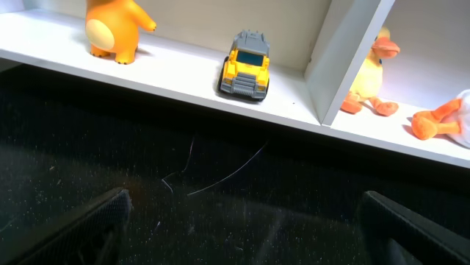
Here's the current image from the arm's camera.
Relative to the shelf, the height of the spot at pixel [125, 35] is 0.039 m.
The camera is 0.144 m above the shelf.
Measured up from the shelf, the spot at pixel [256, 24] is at 0.060 m.
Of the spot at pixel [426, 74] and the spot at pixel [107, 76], the spot at pixel [107, 76] is lower.
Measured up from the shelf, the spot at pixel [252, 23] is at 0.062 m.
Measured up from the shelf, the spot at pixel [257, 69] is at 0.045 m.
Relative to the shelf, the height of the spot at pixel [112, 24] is 0.052 m.
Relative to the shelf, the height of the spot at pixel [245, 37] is 0.068 m.
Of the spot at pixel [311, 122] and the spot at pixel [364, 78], the spot at pixel [364, 78] is higher.
